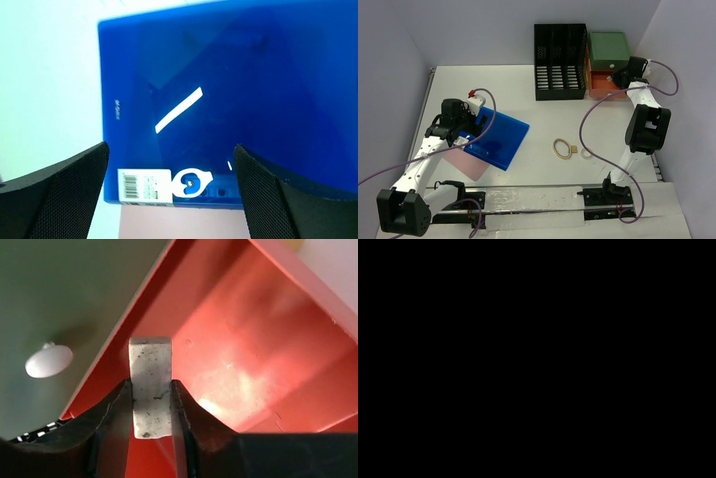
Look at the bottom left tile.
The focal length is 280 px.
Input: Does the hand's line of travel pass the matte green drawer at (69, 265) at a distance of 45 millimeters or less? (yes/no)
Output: No
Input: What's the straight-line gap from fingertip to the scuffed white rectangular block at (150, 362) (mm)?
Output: 20 millimeters
